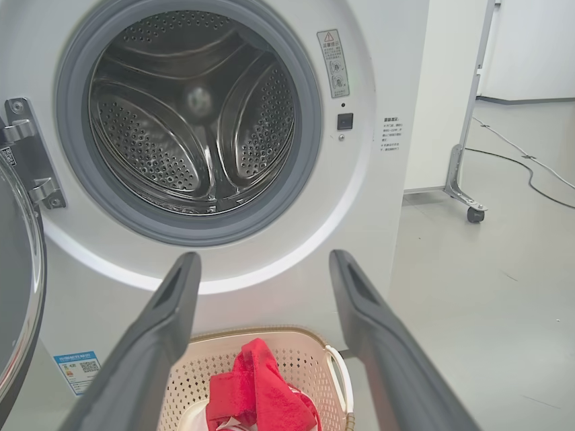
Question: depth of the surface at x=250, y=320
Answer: 514 mm

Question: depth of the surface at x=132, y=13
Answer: 324 mm

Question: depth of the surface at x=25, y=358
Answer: 232 mm

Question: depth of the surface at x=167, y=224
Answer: 441 mm

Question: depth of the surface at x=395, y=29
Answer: 383 mm

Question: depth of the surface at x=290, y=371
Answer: 522 mm

